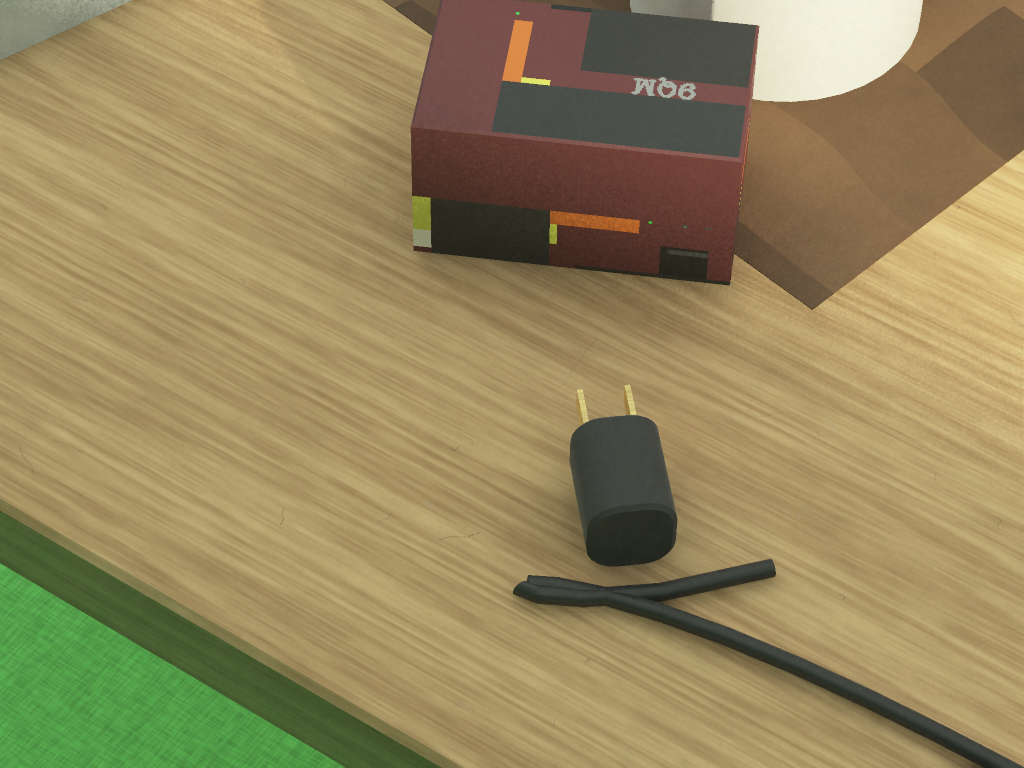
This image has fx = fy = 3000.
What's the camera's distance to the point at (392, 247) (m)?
Roughly 0.845 metres.
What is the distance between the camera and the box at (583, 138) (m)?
Its depth is about 0.803 metres.
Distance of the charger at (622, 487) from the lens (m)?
Roughly 0.757 metres from the viewpoint.
